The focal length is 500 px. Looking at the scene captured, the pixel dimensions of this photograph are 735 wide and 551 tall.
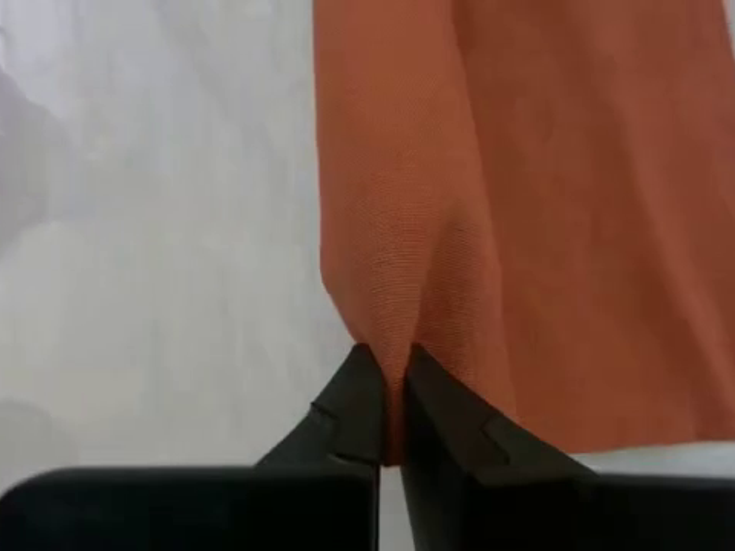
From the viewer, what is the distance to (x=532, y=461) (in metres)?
0.062

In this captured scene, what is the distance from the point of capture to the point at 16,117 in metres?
0.225

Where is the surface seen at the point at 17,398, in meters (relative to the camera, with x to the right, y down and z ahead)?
(-0.130, 0.046, 0.177)

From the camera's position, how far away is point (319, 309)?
16.6cm

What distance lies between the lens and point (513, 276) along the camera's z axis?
0.515 feet

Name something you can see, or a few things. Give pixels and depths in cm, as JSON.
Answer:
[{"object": "thin rust-orange cloth towel", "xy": [544, 215], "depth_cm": 16.2}]

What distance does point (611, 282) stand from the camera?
0.151 meters

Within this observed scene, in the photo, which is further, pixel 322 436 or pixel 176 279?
pixel 176 279

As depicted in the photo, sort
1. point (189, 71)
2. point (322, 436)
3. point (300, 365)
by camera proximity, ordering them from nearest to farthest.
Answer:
point (322, 436) < point (300, 365) < point (189, 71)

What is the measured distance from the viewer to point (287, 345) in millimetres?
164

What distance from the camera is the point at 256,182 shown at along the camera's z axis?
0.188 metres

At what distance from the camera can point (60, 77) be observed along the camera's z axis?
8.97 inches

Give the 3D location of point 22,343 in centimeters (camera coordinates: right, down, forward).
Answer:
(-13.3, 2.6, 18.5)

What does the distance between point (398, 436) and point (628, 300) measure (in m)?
0.094

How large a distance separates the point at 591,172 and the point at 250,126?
0.126 metres

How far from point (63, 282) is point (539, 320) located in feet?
0.577

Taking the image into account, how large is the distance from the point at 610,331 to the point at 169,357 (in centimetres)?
14.2

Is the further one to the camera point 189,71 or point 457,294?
point 189,71
